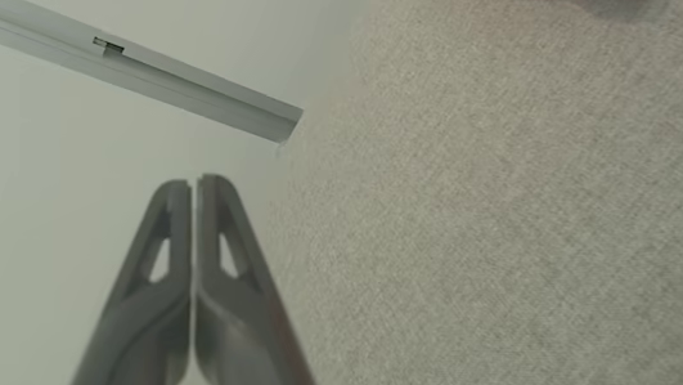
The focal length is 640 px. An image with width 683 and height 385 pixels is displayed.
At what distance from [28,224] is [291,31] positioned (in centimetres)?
42.1

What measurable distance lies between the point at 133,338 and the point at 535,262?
165mm

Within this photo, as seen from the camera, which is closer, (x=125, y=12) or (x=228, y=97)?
(x=125, y=12)

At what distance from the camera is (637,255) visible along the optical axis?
0.187 m

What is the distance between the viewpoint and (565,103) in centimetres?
22.6

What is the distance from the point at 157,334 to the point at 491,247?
17.2 centimetres

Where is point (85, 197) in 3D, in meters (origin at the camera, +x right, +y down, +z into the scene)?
(-0.327, 0.009, 0.773)

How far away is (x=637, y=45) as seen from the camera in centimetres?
21.0

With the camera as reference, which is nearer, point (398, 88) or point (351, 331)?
point (351, 331)

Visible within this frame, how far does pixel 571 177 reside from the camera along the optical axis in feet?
0.700

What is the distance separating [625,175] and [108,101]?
63.5 cm

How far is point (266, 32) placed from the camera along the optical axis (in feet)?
2.340

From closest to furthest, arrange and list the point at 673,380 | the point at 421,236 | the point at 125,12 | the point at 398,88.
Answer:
the point at 673,380 < the point at 421,236 < the point at 398,88 < the point at 125,12

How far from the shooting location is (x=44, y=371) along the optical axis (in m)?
0.900

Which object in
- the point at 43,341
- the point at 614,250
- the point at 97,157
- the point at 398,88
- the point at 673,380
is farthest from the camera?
the point at 43,341

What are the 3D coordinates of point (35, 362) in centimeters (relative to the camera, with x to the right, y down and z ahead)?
(-44.9, 25.7, 88.7)

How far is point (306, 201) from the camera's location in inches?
14.83

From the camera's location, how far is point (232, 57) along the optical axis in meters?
0.718

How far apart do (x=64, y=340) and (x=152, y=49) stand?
1.532 feet

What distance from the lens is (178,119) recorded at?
2.475ft

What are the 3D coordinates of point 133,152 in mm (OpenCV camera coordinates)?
(-258, -48, 759)

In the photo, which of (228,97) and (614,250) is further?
(228,97)
